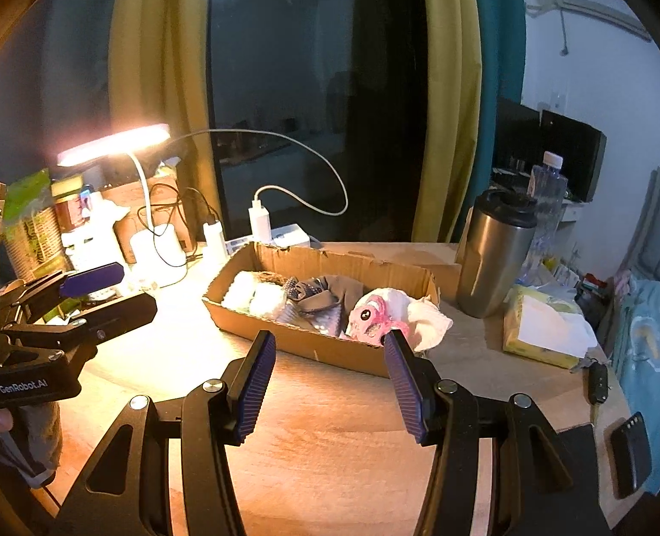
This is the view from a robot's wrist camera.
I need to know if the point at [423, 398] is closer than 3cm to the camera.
No.
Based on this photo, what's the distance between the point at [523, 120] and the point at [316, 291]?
148.0cm.
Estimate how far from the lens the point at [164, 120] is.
44.3cm.
